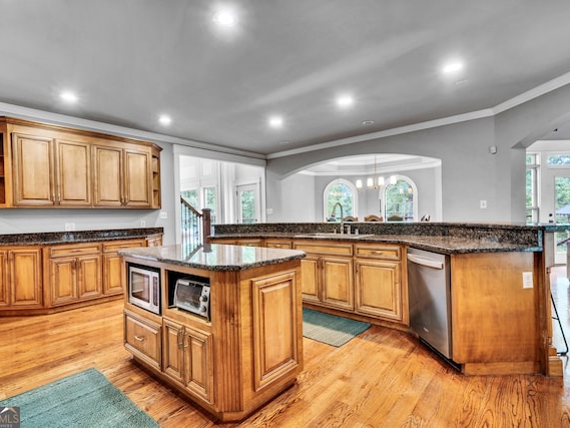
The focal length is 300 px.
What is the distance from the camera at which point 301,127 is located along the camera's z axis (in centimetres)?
472

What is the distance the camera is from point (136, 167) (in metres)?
4.41

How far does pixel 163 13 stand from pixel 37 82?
1.86 metres

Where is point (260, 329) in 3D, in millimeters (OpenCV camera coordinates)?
(-141, 666, 1752)

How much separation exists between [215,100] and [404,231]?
2.65m

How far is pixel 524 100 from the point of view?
11.8ft

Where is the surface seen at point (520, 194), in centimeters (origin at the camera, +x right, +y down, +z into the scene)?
(298, -24, 394)

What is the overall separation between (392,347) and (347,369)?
591 mm

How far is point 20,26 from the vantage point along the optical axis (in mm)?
2068

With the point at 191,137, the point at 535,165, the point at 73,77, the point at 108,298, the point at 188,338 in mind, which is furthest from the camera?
the point at 535,165

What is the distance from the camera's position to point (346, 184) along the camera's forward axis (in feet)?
32.3

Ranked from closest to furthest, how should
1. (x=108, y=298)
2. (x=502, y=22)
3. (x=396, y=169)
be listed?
1. (x=502, y=22)
2. (x=108, y=298)
3. (x=396, y=169)

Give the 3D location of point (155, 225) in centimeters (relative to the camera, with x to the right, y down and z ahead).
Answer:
(-208, 18, 483)

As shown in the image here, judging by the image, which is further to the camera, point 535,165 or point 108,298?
point 535,165

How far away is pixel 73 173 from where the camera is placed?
3.83m

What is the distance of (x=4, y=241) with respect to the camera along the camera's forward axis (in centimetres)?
348

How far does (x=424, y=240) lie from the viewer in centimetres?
288

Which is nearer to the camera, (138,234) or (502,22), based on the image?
(502,22)

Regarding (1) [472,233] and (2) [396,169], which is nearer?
(1) [472,233]

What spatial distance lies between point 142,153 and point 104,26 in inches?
101

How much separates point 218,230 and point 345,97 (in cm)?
262

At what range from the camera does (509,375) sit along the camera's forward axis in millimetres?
2167

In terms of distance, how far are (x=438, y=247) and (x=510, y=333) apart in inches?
29.1
